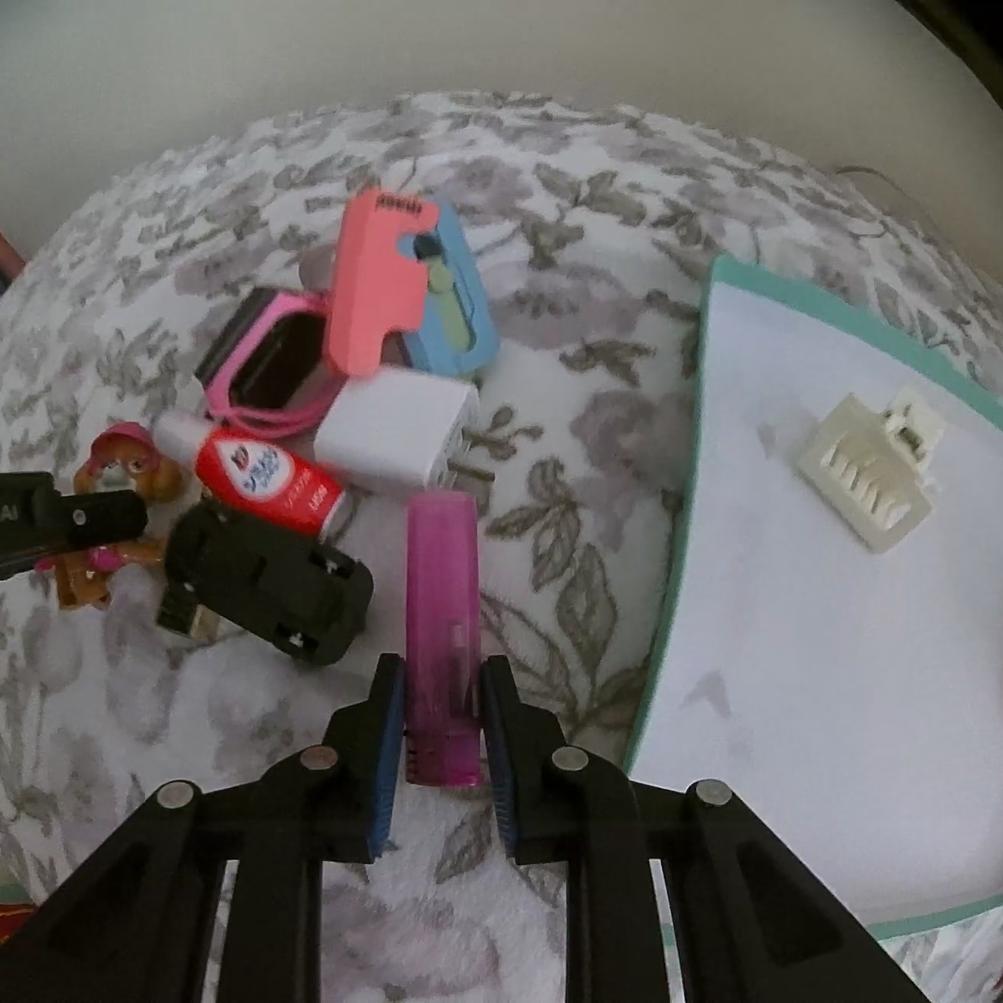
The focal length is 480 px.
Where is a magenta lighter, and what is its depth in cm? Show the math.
Pixel: (444, 576)
Endpoints: (406, 639), (478, 638)
Size in pixels = √((478 - 406)² + (639 - 638)²) = 72 px
True size ≈ 1.8 cm
Depth = focal length × true size / size in pixels = 480 × 1.8 / 72 = 12.0 cm
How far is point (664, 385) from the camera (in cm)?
16.1
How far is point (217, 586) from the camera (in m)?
0.138
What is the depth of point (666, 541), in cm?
14.4
